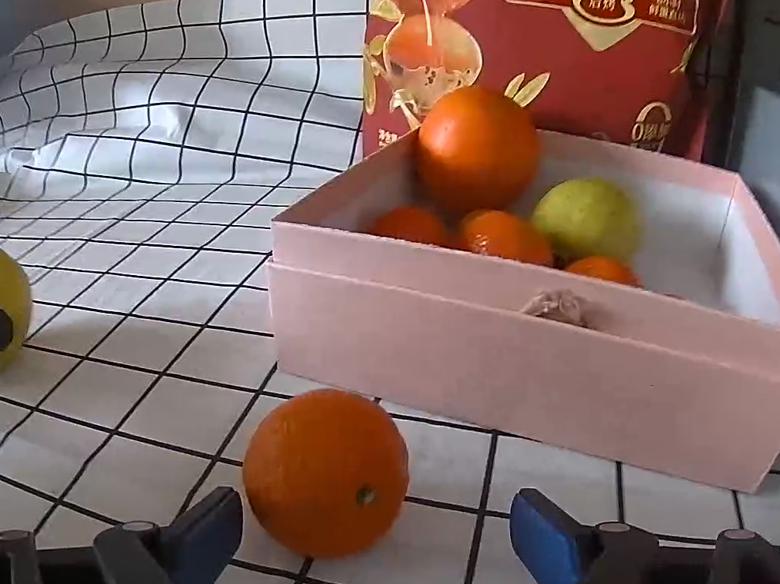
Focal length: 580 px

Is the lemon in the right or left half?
right
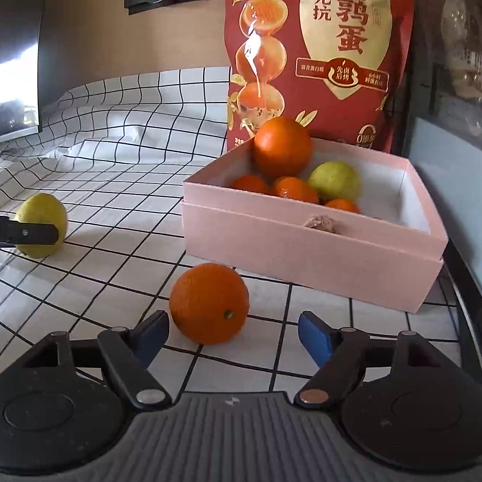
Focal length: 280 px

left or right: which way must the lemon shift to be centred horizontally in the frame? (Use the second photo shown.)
left
